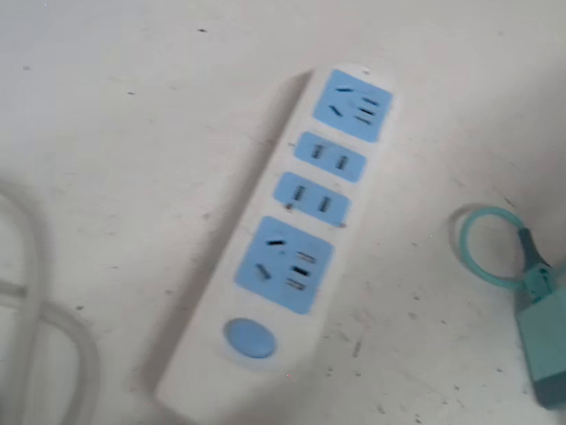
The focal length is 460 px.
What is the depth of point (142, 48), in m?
0.266
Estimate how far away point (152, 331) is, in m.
0.208
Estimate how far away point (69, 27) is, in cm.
26.5
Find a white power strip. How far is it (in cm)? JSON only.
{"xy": [234, 377], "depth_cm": 17.6}
